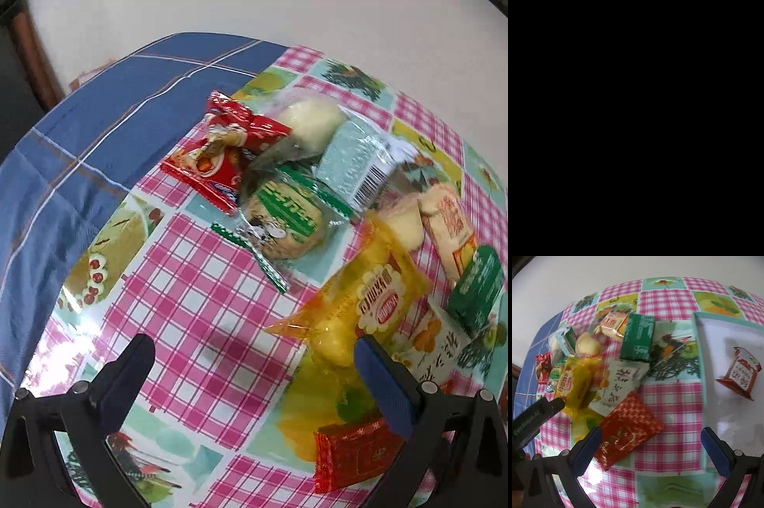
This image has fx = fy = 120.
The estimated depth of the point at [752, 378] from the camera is 10.4 cm.
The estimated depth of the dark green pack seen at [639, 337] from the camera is 15.9 cm.
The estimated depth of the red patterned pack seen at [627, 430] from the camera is 13.7 cm.
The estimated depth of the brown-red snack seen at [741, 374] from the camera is 11.1 cm.
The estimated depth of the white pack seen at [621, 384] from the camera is 15.9 cm.
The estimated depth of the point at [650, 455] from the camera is 13.5 cm.
